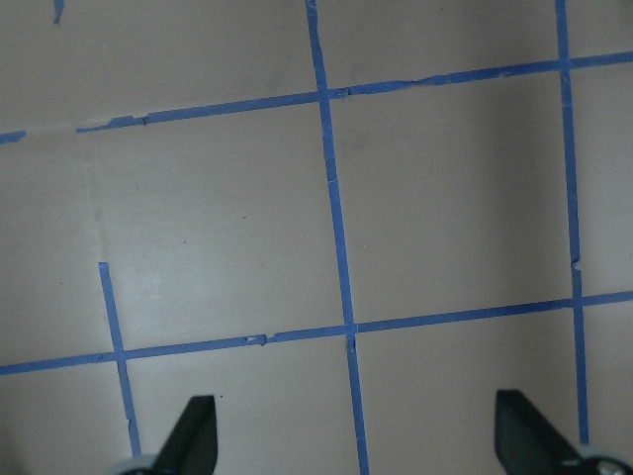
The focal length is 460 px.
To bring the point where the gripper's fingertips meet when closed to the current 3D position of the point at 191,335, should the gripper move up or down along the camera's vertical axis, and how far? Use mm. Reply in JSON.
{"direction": "down", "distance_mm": 47}

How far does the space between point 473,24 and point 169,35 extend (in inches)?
11.66

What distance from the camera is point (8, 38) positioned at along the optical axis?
0.449 meters

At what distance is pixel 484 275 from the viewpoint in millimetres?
473

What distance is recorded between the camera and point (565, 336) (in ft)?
1.575

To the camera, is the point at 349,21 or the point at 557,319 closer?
the point at 349,21

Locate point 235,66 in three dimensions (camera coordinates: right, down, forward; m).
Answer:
(-0.085, -0.165, 0.450)

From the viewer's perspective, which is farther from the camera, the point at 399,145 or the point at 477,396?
the point at 477,396

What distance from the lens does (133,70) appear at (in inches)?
17.78

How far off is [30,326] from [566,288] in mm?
565

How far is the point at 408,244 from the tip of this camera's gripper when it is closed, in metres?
0.324

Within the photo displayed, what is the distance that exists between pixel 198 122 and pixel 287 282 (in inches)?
7.30

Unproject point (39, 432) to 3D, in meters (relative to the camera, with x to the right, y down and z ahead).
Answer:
(-0.311, 0.218, 0.499)

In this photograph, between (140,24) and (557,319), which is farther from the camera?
(557,319)

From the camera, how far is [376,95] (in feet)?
1.484

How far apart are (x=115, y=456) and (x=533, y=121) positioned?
0.567 m

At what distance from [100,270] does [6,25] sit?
0.259 metres

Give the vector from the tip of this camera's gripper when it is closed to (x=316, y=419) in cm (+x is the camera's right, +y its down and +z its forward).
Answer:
(-1.8, 13.9, 33.5)

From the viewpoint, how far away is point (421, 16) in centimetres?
44.3

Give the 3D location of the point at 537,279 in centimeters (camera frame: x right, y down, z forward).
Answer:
(22.3, 4.6, 47.3)

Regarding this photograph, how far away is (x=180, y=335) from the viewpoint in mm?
484

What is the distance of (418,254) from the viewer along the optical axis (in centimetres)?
47.1

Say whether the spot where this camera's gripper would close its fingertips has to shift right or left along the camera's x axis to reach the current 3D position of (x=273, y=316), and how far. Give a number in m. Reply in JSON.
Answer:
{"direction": "left", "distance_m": 0.062}

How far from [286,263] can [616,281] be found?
0.343 metres

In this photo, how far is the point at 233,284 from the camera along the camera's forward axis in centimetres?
47.7
